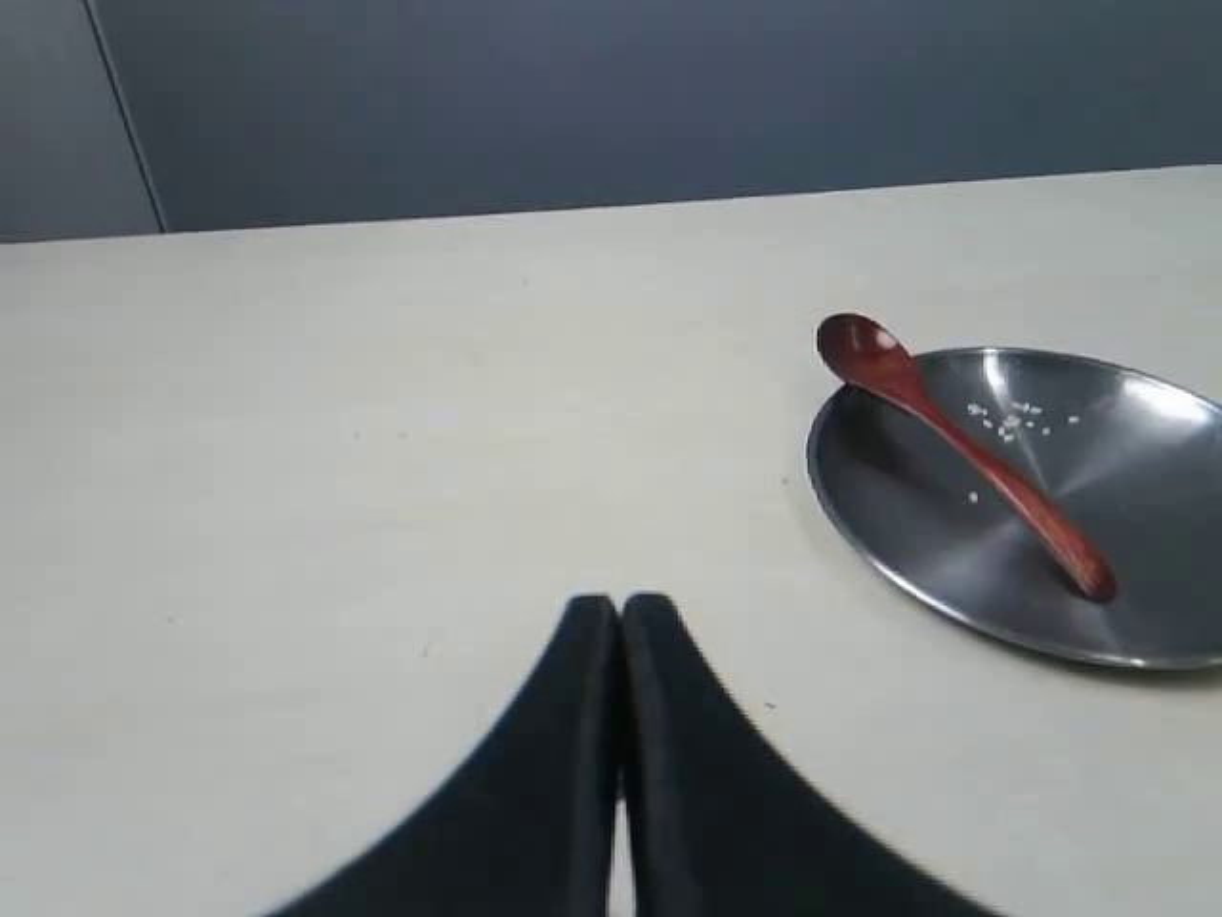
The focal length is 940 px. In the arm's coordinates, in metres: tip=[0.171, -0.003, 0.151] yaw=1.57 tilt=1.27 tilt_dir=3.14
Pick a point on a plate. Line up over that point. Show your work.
Plate: pixel (1117, 444)
Spot straight below the gripper: below the picture
Gap right in the picture: about 0.226 m
Gap up in the picture: about 0.248 m
Picture right, in the arm's axes = (cos(yaw), sin(yaw)) = (cos(1.57), sin(1.57)) = (0.001, 1.000)
Picture up, in the arm's axes = (-sin(yaw), cos(yaw)) = (-1.000, 0.001)
Move = gap right * picture right + gap up * picture up = 0.226 * (0.001, 1.000) + 0.248 * (-1.000, 0.001) = (-0.248, 0.226) m
Goal = tip + move = (0.171, -0.003) + (-0.248, 0.226) = (-0.077, 0.223) m
Distance to move = sqrt((-0.248)^2 + 0.226^2) = 0.336 m
Lined up before the move (within 0.02 m)? 0.336 >= 0.02, so no
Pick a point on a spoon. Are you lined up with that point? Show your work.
Spoon: pixel (860, 352)
Spot straight below the gripper: below the picture
Gap right in the picture: about 0.120 m
Gap up in the picture: about 0.295 m
Picture right, in the arm's axes = (cos(yaw), sin(yaw)) = (cos(1.57), sin(1.57)) = (0.001, 1.000)
Picture up, in the arm's axes = (-sin(yaw), cos(yaw)) = (-1.000, 0.001)
Move = gap right * picture right + gap up * picture up = 0.120 * (0.001, 1.000) + 0.295 * (-1.000, 0.001) = (-0.295, 0.120) m
Goal = tip + move = (0.171, -0.003) + (-0.295, 0.120) = (-0.124, 0.117) m
Distance to move = sqrt((-0.295)^2 + 0.120^2) = 0.318 m
Lined up (within 0.02 m)? 0.318 >= 0.02, so no
